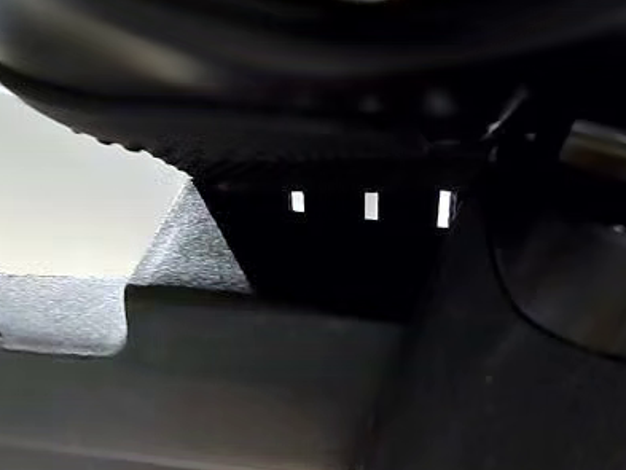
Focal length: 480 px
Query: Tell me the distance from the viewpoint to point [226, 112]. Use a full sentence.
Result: The distance from the camera to point [226, 112] is 71 mm.
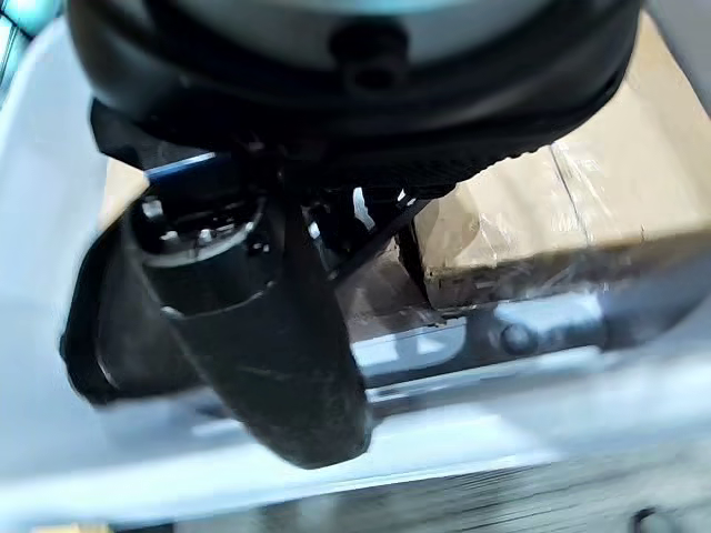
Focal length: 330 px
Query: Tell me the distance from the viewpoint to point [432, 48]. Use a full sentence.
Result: The distance from the camera to point [432, 48] is 41 mm.
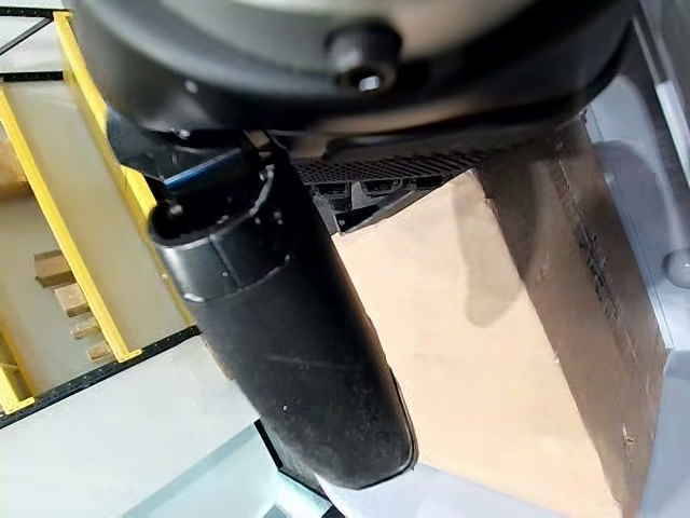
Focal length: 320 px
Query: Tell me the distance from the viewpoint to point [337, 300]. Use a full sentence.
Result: The distance from the camera to point [337, 300] is 66 mm.
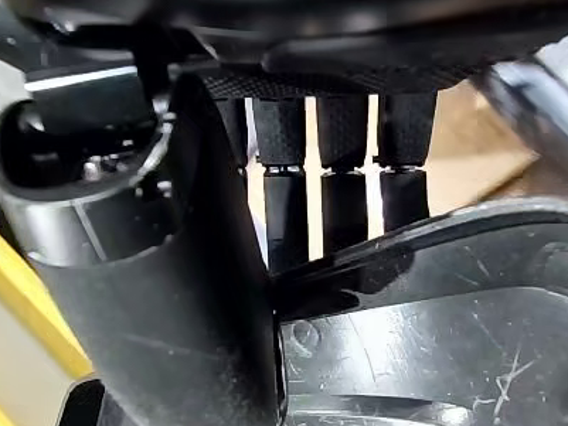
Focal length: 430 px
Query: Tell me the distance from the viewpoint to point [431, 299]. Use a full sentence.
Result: The distance from the camera to point [431, 299] is 75 mm.
